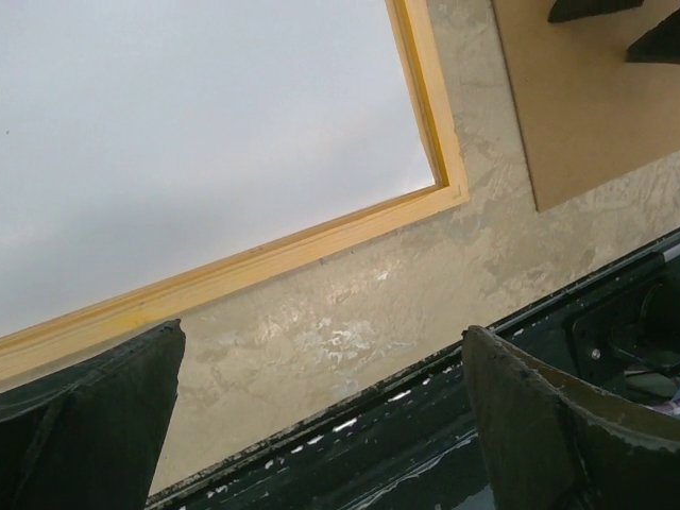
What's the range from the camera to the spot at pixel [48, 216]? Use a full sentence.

The depth of the spot at pixel [48, 216] is 24.1 centimetres.

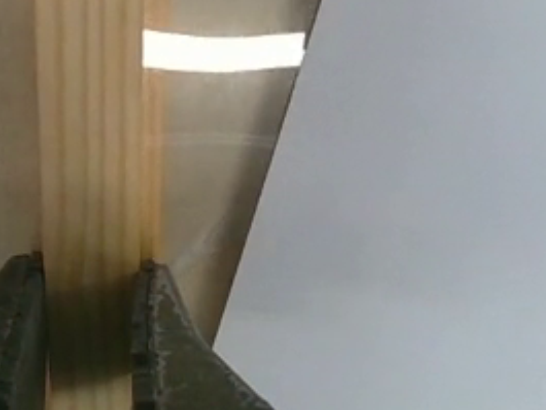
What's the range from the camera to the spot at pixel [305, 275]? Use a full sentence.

The depth of the spot at pixel [305, 275] is 16.7 centimetres.

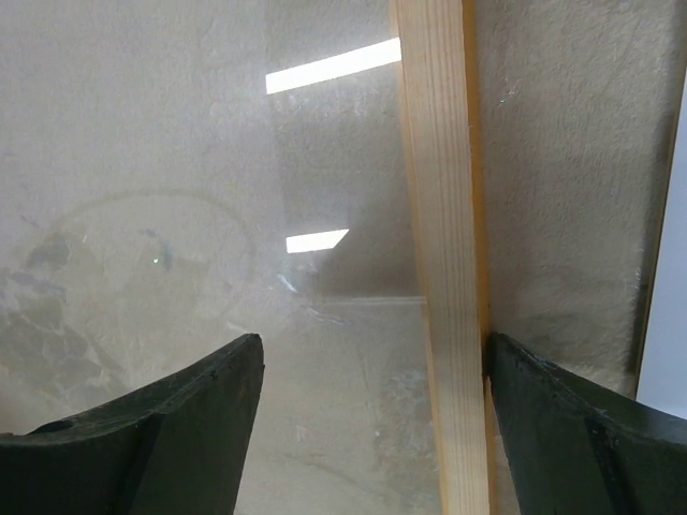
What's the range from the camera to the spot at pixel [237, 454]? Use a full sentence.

The depth of the spot at pixel [237, 454] is 12.3 centimetres.

